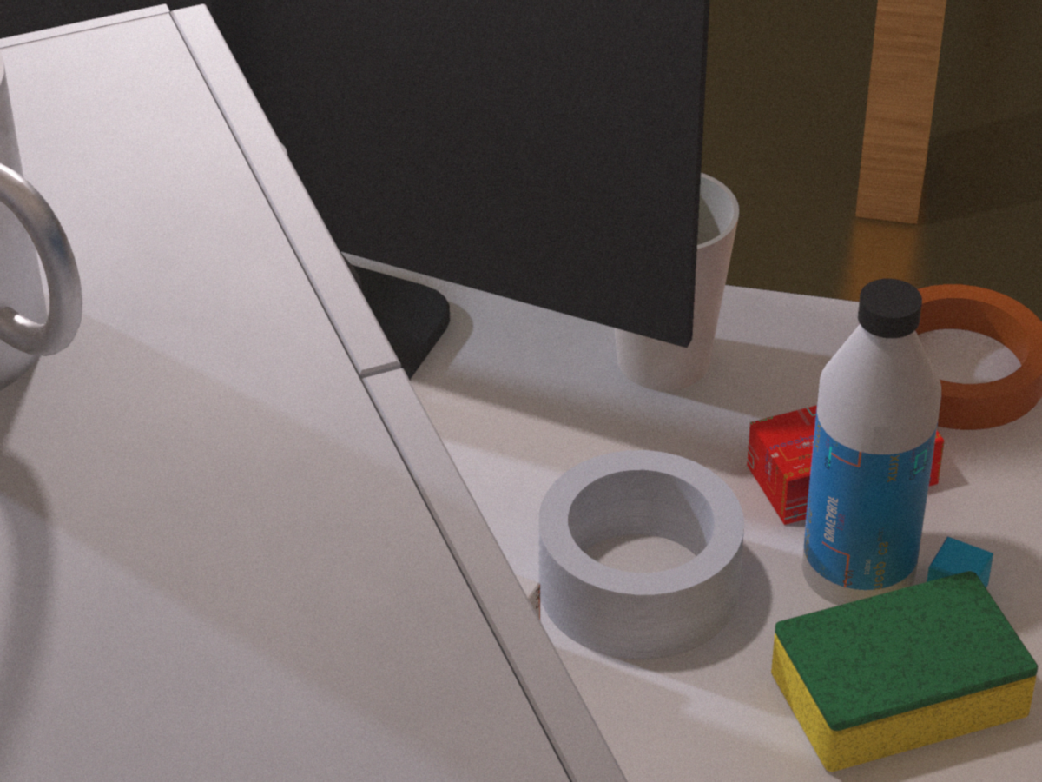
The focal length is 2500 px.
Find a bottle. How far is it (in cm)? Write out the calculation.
Pixel: (872, 452)
Edges: (814, 436), (934, 449)
Span in pixels = √((934 - 814)² + (449 - 436)²) = 121 px
Actual span ≈ 5.9 cm
Depth = focal length × actual span / span in pixels = 2500 × 5.9 / 121 = 121.9 cm
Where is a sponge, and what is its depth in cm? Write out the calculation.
Pixel: (902, 670)
Edges: (787, 701), (1018, 636)
Span in pixels = √((1018 - 787)² + (701 - 636)²) = 240 px
Actual span ≈ 11.9 cm
Depth = focal length × actual span / span in pixels = 2500 × 11.9 / 240 = 124.0 cm
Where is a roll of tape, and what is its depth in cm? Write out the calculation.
Pixel: (640, 599)
Edges: (538, 554), (741, 554)
Span in pixels = 741 - 538 = 203 px
Actual span ≈ 10.4 cm
Depth = focal length × actual span / span in pixels = 2500 × 10.4 / 203 = 128.1 cm
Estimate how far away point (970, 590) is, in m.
1.27
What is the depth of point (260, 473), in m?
0.77
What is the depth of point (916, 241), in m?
2.87
